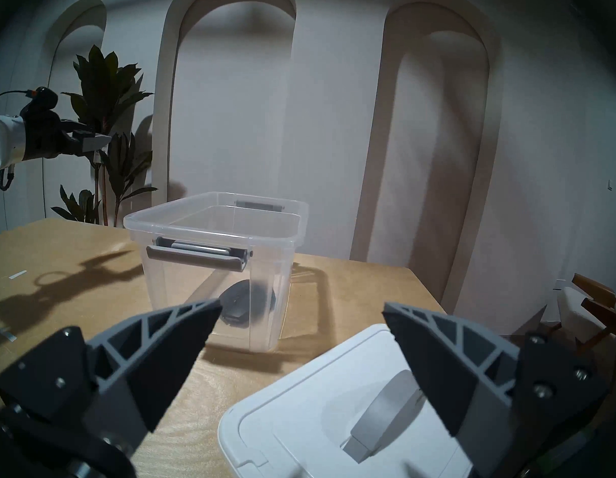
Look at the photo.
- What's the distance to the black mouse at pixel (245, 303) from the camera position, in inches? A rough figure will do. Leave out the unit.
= 11
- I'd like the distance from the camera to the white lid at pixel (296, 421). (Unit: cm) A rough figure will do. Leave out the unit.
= 22
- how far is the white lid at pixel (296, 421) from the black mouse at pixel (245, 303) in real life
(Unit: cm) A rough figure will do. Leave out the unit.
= 13
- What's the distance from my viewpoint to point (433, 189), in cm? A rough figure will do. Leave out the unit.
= 164
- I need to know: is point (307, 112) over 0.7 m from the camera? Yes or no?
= yes
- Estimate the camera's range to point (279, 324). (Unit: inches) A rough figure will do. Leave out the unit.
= 12
